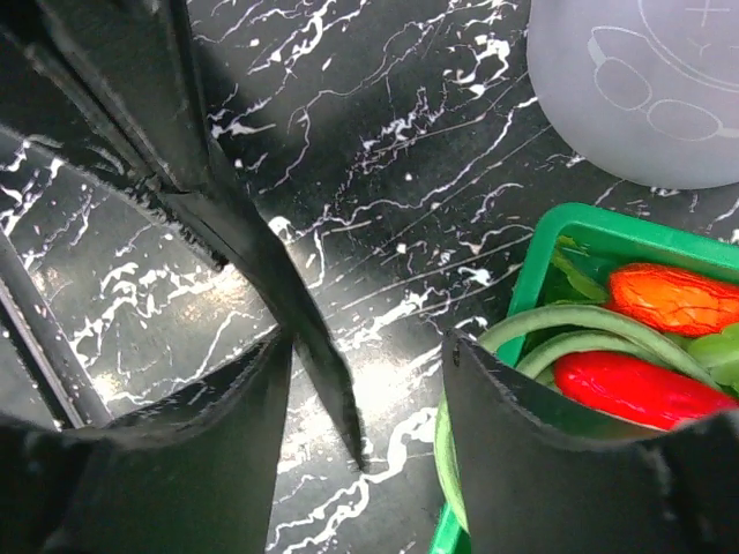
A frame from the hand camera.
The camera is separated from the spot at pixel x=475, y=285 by 29.9 centimeters.
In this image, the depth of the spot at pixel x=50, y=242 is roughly 36.1 centimeters.
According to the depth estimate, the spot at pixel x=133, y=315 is 34.5 centimeters from the camera.
